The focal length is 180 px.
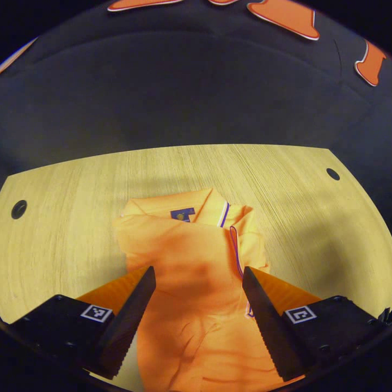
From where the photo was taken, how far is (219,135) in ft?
1.314

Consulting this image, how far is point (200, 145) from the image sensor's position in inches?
17.14

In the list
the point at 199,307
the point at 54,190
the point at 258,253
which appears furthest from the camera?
the point at 54,190

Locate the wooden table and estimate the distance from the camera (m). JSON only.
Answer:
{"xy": [79, 217], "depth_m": 0.273}

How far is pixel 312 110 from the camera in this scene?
33.5 cm

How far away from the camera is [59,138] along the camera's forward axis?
11.08 inches

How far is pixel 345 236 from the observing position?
0.273m

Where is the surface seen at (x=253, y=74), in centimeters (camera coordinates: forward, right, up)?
(24.3, 10.8, 26.5)

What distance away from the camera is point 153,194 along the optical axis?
0.323 m

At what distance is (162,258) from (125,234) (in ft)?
0.250

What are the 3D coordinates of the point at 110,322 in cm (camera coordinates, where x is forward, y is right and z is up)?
(6.0, -4.6, -7.4)

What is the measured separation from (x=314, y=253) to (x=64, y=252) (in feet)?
1.459

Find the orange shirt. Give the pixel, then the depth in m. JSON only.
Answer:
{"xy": [188, 272], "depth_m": 0.224}

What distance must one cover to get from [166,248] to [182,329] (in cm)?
14.0

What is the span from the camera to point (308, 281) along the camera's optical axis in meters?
0.213

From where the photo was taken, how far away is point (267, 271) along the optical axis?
225 mm

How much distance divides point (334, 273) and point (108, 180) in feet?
1.663

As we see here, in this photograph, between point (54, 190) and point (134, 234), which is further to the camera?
point (54, 190)

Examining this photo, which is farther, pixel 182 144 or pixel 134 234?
pixel 182 144
